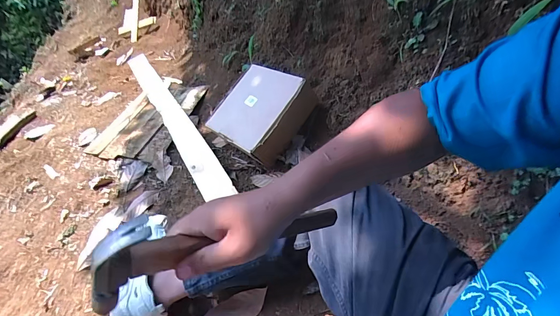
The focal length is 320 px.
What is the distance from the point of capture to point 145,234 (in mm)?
263

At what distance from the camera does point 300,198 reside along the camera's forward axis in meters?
0.318

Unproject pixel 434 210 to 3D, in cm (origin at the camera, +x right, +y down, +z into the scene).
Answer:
(32.9, 11.1, 68.9)

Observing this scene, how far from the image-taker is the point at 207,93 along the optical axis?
1.257 m

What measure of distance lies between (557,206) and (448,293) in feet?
0.777

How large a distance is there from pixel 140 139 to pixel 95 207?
0.946ft

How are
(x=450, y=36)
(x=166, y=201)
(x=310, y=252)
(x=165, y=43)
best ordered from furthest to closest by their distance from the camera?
(x=165, y=43)
(x=166, y=201)
(x=450, y=36)
(x=310, y=252)

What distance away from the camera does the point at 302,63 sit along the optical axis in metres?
1.034

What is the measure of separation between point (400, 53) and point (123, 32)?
190.2 cm

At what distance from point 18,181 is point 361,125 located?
1.277m

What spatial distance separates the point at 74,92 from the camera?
62.96 inches

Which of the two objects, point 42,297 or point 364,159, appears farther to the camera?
point 42,297

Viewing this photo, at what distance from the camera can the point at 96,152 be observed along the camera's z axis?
1.158m

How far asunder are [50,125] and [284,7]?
111.0 centimetres

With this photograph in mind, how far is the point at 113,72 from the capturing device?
1709 millimetres

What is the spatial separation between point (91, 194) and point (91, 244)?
0.225 meters

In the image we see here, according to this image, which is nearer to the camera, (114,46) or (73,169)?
(73,169)

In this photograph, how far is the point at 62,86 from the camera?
1.679 m

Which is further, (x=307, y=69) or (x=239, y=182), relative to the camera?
(x=307, y=69)

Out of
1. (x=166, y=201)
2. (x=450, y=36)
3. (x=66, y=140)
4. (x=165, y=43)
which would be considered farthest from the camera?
(x=165, y=43)

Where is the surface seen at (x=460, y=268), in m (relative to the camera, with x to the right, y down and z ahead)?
(0.252, 0.153, 0.453)

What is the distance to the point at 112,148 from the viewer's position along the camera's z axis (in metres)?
1.153

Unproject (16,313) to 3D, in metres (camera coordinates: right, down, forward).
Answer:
(-0.656, 0.385, 0.788)
